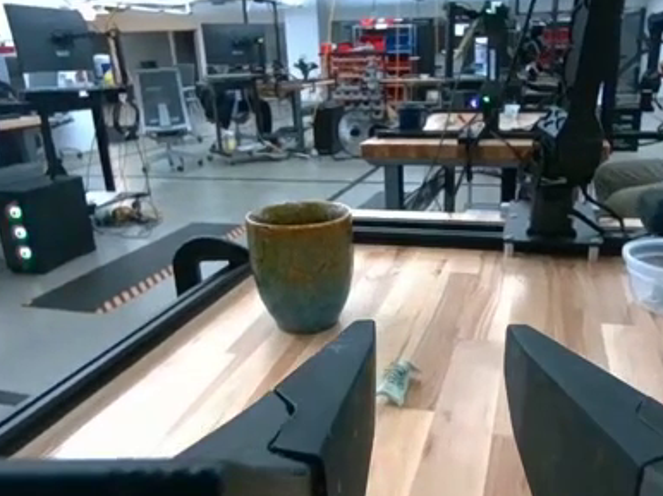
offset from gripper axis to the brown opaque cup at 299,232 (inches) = 3.9 to the left, 3.7 down
